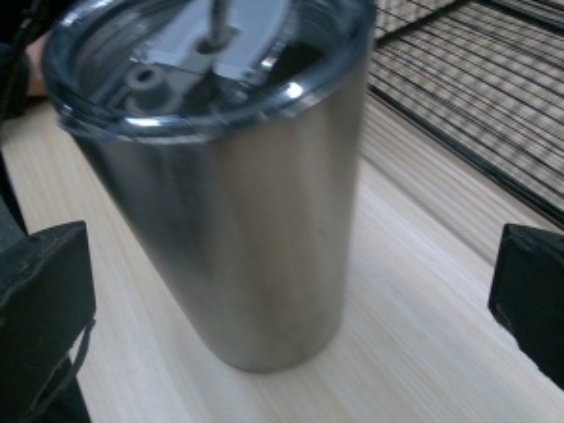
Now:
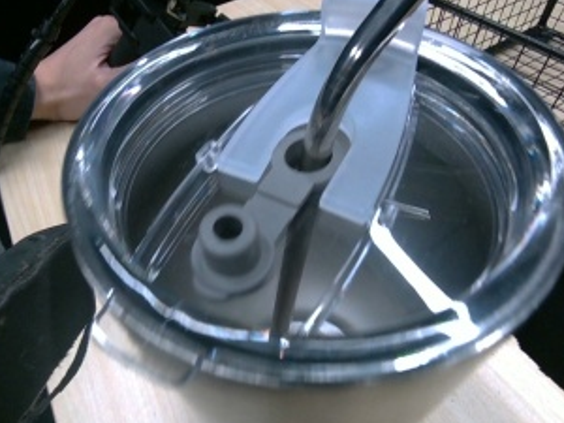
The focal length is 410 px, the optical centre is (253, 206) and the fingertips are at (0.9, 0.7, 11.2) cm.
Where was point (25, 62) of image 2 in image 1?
[18, 40]
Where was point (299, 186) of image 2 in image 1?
[202, 62]
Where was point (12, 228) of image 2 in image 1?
[19, 193]
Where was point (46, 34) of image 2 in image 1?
[35, 13]
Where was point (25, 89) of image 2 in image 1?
[20, 66]
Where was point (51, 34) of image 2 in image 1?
[40, 13]
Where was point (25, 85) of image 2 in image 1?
[20, 62]
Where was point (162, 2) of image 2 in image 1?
out of view
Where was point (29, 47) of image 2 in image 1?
[20, 26]
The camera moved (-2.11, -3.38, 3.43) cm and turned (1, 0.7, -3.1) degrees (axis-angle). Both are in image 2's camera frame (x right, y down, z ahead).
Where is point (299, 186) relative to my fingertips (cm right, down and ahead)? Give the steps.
Match in image 1: (202, 62)
Lens distortion: small
Corrected for the turn = (202, 62) rotated by (-1, -0.7, 3.1) degrees = (205, 67)
Shift in y = 67 - 186 = -119 px
Pixels from centre = 67 - 206 = -139 px
Depth = (focal length · move down - pixels from centre · move ahead) / shift = (410 · (-3.38) - (-139) · 3.43) / (-119) = (-1385.8 - (-476.77)) / (-119) = -909.03 / (-119) = 7.6 cm
Right of the camera = (x - centre x) · depth / focal length = (299 - 253) · 7.6 / 410 = 0.9 cm
Down from the camera = (y - centre y) · depth / focal length = (186 - 206) · 7.6 / 410 = -0.4 cm
From the fingertips = (right, down, depth) - fingertips = (0.9, -0.4, 7.6) - (0.9, 0.7, 11.2) = (0.0, -1.1, -3.6) cm
Is that point where the fingertips would close? no
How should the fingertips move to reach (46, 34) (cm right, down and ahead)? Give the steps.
Match in image 1: (35, 13)
Lens distortion: small
Corrected for the turn = (35, 13) rotated by (-1, -0.7, 3.1) degrees = (41, 9)
Shift in y = 9 - 34 = -25 px
Pixels from centre = 9 - 206 = -197 px
Depth = (focal length · move down - pixels from centre · move ahead) / shift = (410 · (-3.38) - (-197) · 3.43) / (-25) = (-1385.8 - (-675.71)) / (-25) = -710.09 / (-25) = 28.4 cm
Right of the camera ≈ -14.5 cm
Down from the camera ≈ -12.0 cm
From the fingertips = (right, down, depth) - fingertips = (-14.5, -12.0, 28.4) - (0.9, 0.7, 11.2) = (-15.4, -12.7, 17.2) cm
Is that point where the fingertips would close? no
